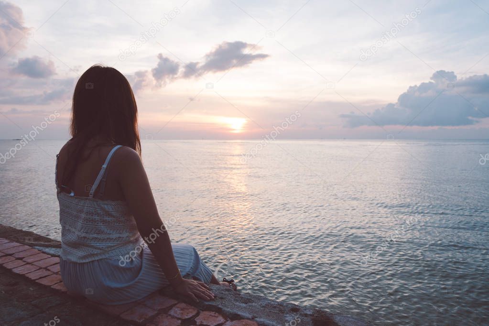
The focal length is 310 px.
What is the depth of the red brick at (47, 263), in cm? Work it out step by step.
Edges: (34, 264), (58, 258)
Actual span ≈ 28.5 cm
Apparent span = √((58 - 34)² + (264 - 258)²) = 25 px
Distance = focal length × actual span / apparent span = 310 × 28.5 / 25 = 353.4 cm
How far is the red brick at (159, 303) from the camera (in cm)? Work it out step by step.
Edges: (144, 303), (177, 302)
Actual span ≈ 27.3 cm
Apparent span = √((177 - 144)² + (303 - 302)²) = 33 px
Distance = focal length × actual span / apparent span = 310 × 27.3 / 33 = 256.5 cm
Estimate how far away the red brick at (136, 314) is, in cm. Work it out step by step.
Edges: (120, 315), (156, 311)
Actual span ≈ 28.5 cm
Apparent span = √((156 - 120)² + (315 - 311)²) = 36 px
Distance = focal length × actual span / apparent span = 310 × 28.5 / 36 = 245.4 cm
